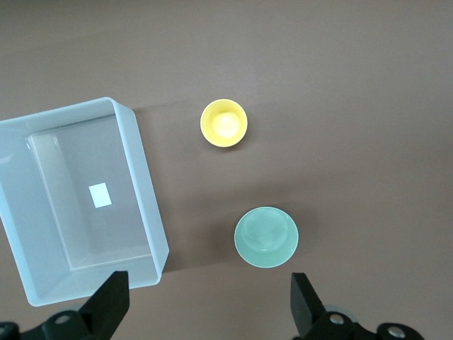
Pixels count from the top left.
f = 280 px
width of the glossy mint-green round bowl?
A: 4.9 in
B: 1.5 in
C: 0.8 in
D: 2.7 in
A: 4.9 in
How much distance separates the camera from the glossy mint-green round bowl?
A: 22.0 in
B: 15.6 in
A: 22.0 in
